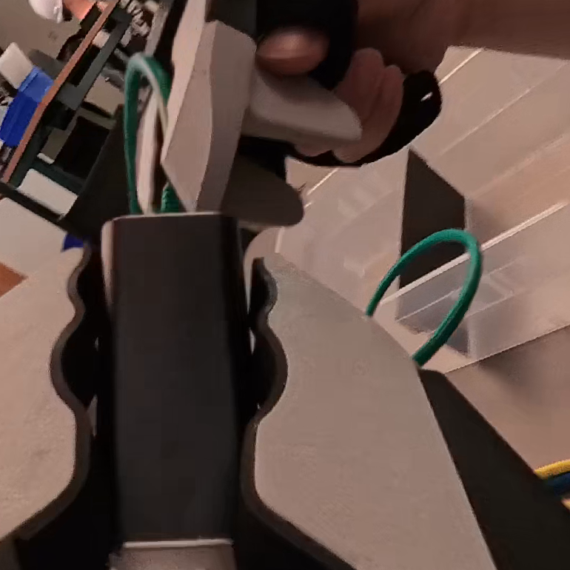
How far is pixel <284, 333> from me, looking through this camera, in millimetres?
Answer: 102 mm.
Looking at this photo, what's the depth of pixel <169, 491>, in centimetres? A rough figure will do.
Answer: 9 cm.
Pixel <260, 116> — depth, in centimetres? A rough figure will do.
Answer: 17 cm.
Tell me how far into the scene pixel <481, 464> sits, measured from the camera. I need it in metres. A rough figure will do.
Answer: 0.08 m.
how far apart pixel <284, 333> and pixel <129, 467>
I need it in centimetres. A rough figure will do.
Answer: 3 cm.
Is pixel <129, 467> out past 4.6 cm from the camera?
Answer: Yes.
